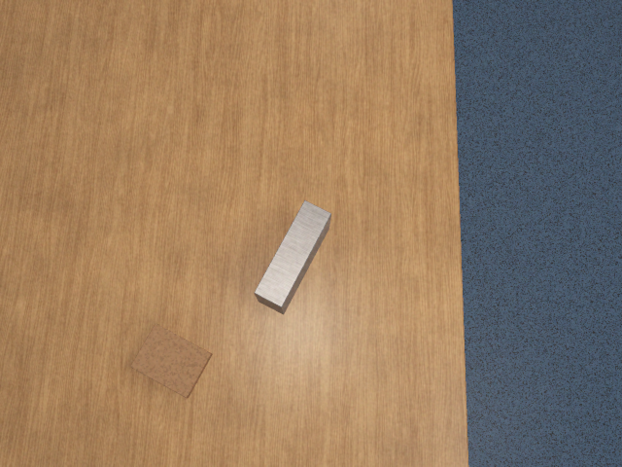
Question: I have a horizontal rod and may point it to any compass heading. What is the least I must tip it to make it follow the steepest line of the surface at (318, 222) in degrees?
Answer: about 1°

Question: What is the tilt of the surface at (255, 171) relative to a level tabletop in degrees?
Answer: about 0°

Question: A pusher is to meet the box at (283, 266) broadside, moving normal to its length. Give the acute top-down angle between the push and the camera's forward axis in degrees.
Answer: about 63°

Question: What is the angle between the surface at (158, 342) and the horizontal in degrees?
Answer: about 0°

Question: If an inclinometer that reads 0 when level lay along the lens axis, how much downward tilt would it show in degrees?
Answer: about 75°

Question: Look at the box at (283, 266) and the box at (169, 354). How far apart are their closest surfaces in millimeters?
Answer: about 87mm

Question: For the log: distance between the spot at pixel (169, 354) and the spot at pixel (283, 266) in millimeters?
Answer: about 184mm

